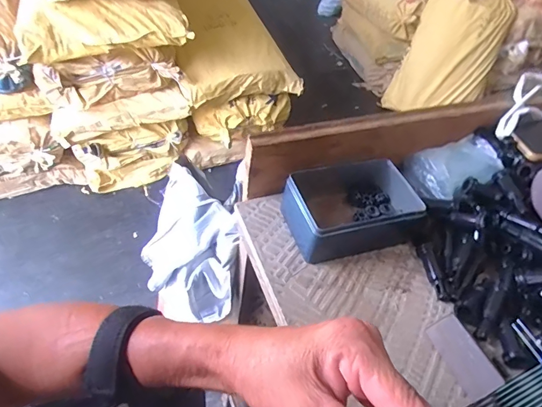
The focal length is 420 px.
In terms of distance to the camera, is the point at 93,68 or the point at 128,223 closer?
the point at 93,68

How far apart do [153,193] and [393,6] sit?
146.1 centimetres

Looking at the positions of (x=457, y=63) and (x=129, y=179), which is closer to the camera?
(x=129, y=179)

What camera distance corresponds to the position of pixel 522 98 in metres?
0.617

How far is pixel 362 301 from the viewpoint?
48.0 centimetres

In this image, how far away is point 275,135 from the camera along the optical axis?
1.634ft

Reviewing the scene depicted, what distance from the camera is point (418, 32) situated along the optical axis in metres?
1.983

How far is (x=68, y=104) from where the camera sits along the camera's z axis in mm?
1235

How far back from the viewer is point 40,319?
0.934ft

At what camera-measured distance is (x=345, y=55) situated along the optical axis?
8.164 ft

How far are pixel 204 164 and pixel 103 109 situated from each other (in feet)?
1.523

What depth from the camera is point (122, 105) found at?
1.313 meters

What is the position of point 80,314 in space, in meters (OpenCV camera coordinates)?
(-0.133, 0.077, 0.286)

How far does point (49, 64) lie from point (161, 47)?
0.313m

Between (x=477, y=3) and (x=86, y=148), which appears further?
(x=477, y=3)

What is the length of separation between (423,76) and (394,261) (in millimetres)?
1748

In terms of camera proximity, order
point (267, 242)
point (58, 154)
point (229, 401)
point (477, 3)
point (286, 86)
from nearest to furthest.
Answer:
1. point (267, 242)
2. point (229, 401)
3. point (58, 154)
4. point (286, 86)
5. point (477, 3)

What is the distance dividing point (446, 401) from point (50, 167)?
137.8 centimetres

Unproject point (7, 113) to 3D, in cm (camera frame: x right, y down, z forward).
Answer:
(-79.5, -27.1, 120.8)

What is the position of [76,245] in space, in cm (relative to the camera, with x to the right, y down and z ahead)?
(-65.1, 14.1, 136.4)

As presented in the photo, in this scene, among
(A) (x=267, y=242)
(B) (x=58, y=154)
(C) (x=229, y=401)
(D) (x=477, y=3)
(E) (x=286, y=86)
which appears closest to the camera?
(A) (x=267, y=242)

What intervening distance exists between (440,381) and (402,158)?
30.9 cm

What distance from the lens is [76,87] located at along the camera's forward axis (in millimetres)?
1193
